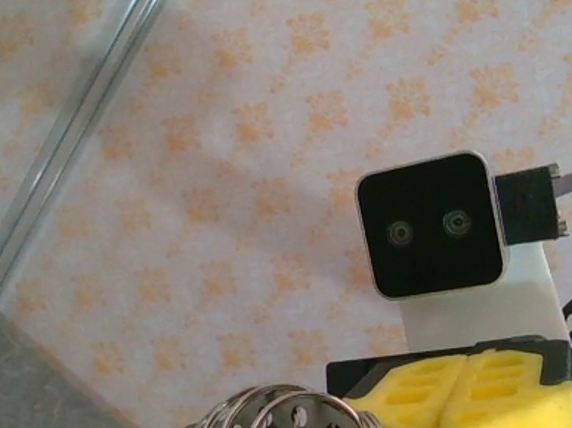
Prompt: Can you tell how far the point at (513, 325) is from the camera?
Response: Roughly 17.7 cm.

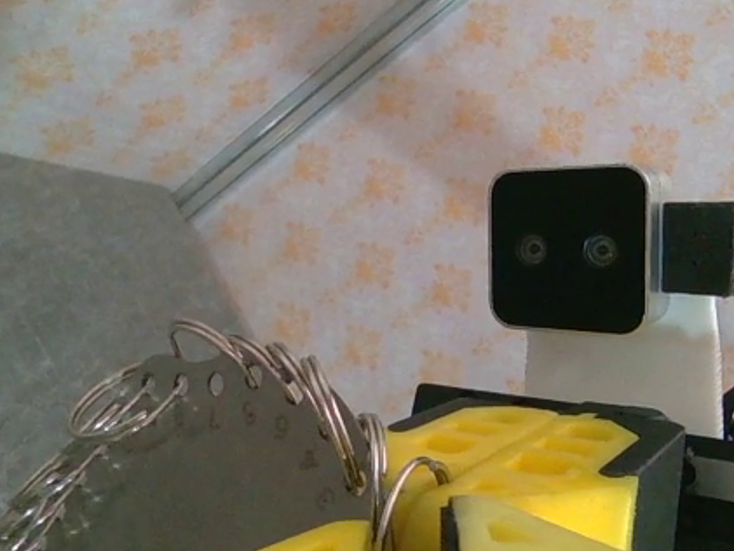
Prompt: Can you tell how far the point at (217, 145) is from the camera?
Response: Roughly 80.5 cm.

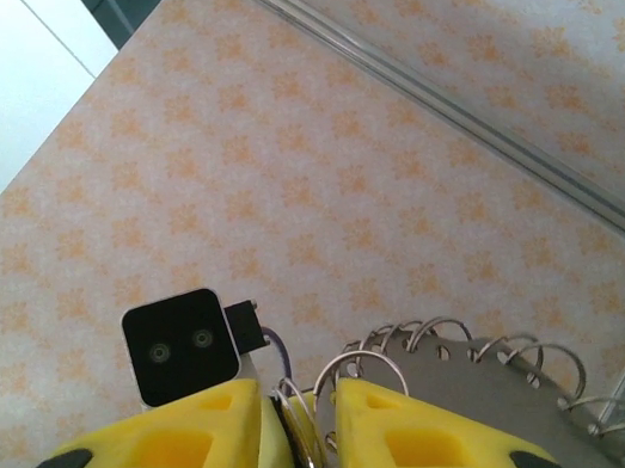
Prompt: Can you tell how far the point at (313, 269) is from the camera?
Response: Roughly 74.2 cm.

